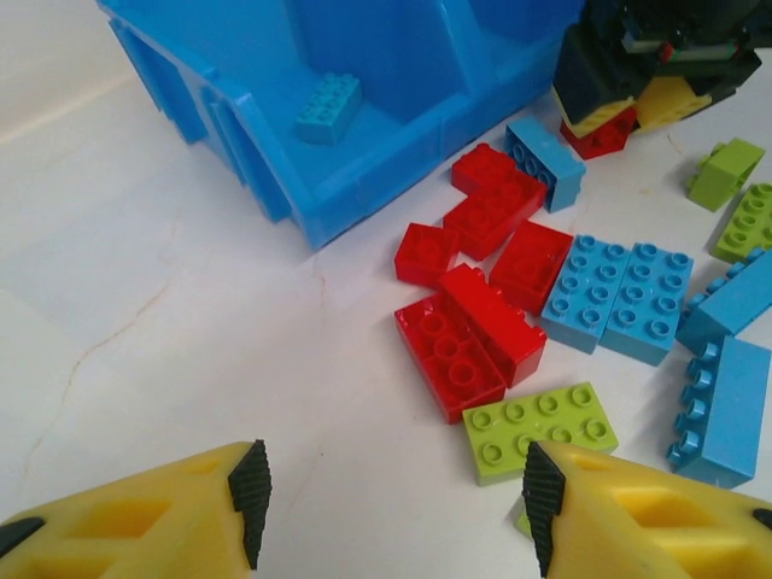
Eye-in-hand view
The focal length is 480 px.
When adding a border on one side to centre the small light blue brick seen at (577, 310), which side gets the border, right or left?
right
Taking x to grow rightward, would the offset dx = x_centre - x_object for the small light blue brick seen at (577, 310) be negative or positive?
negative
